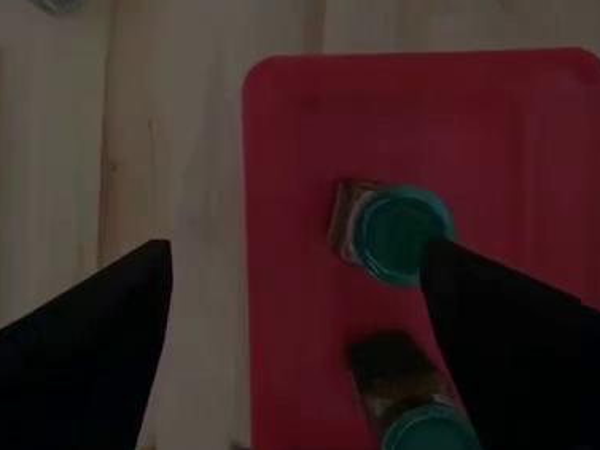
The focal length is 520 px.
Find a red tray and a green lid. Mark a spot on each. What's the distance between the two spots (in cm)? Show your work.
Red tray: pixel (478, 126), depth ~ 32.8 cm
Green lid: pixel (403, 220), depth ~ 22.9 cm
Difference in the image plane ~ 9.3 cm
Depth difference = 32.8 - 22.9 = 9.9 cm
Distance = sqrt(difference in the image plane**2 + depth difference**2) = sqrt(9.3**2 + 9.9**2) = 13.6 cm
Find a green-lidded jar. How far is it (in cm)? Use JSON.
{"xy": [420, 428], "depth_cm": 22.3}
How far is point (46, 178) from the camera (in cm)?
33.9
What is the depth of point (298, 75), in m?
0.331
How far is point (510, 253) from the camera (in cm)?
32.8
